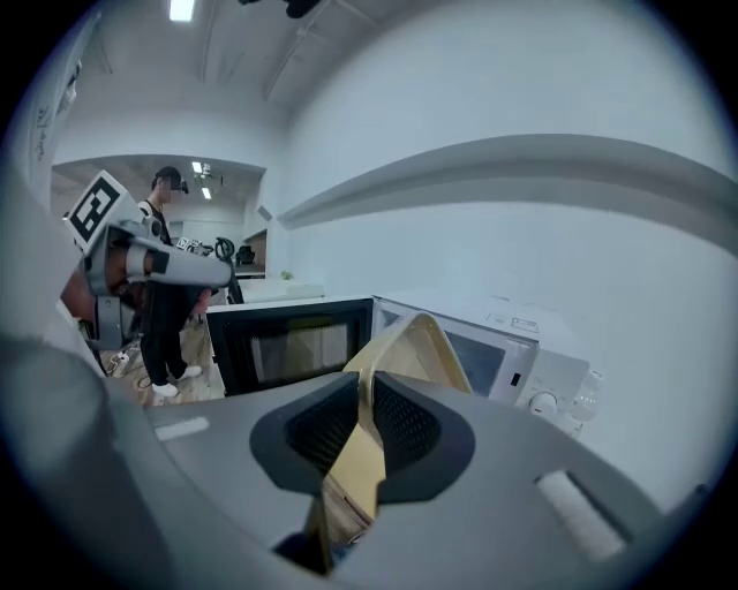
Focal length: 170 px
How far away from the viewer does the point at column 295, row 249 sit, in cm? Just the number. 194.3
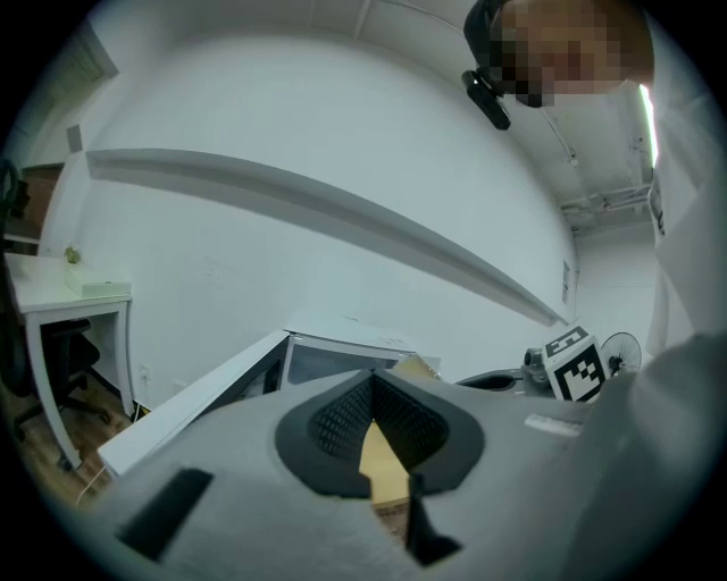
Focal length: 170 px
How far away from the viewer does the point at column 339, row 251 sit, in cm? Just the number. 79.2
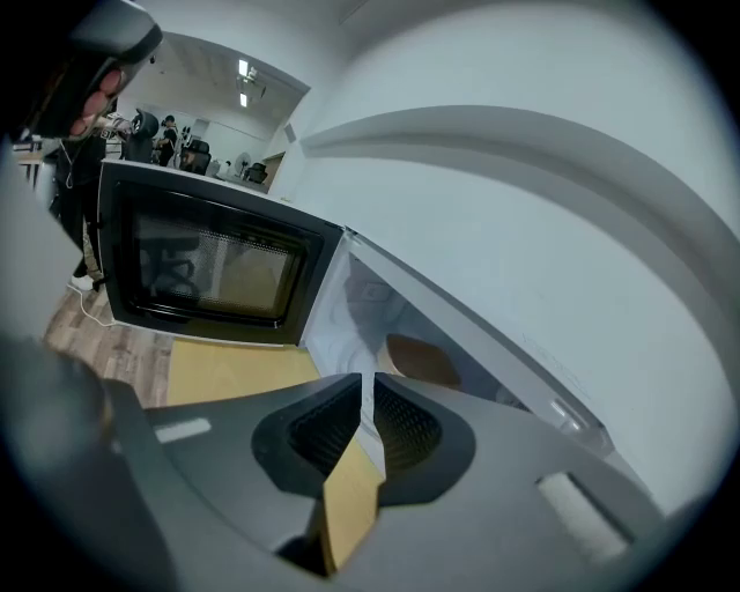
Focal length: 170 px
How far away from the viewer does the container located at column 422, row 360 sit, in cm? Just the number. 31.4
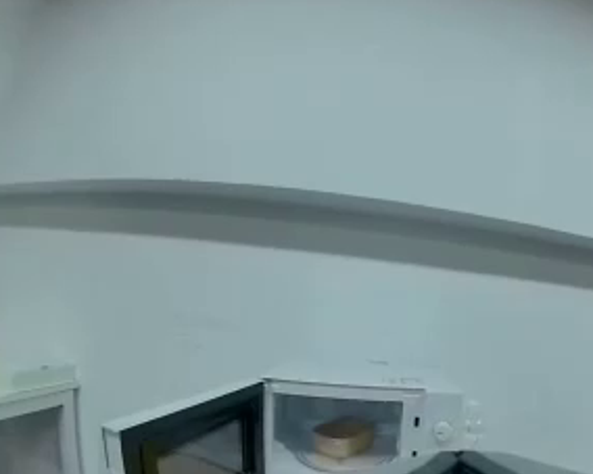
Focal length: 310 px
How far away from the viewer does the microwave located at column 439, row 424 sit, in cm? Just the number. 52.2
